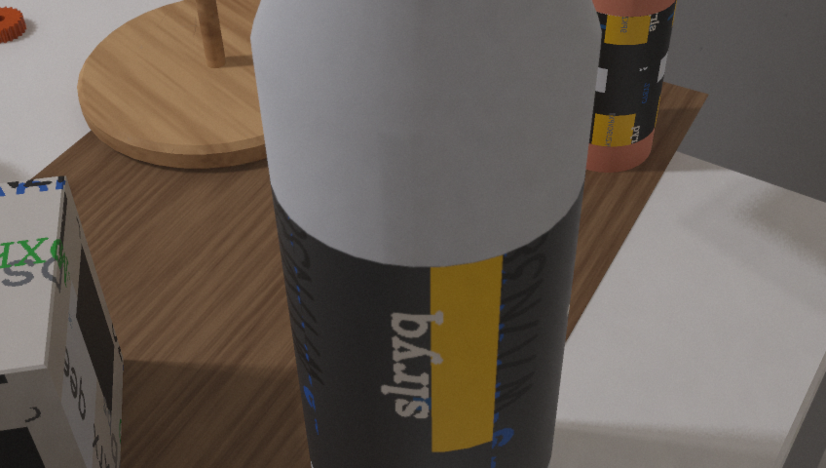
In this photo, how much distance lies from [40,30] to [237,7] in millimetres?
111

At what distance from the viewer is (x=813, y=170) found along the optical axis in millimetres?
813

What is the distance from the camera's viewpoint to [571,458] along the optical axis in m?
0.371

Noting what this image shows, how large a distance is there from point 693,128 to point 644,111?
407 millimetres

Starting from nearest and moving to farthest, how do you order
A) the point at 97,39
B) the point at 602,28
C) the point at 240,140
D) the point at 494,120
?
the point at 494,120
the point at 602,28
the point at 240,140
the point at 97,39

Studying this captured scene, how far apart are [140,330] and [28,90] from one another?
0.185 meters

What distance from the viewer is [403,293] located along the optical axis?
23.5 cm

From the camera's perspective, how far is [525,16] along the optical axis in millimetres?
202

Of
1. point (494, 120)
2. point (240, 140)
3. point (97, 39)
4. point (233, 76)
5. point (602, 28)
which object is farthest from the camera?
point (97, 39)

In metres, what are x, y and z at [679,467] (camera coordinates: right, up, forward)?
(0.092, -0.081, 0.368)

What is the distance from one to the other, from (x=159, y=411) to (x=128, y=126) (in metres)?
0.159

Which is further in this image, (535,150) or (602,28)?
(602,28)

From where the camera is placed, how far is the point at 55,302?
0.305m

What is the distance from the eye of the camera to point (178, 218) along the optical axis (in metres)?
0.465

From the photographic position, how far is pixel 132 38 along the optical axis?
545mm

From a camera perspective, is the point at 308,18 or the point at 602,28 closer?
the point at 308,18

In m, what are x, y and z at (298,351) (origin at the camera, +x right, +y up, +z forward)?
(-0.030, -0.031, 0.281)

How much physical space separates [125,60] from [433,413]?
0.332m

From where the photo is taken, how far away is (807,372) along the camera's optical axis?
397mm

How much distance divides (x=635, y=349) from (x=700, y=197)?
0.097 m

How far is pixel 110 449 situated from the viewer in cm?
35.8

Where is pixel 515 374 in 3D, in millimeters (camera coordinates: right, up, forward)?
(25, -35, 264)

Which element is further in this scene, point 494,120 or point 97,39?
point 97,39
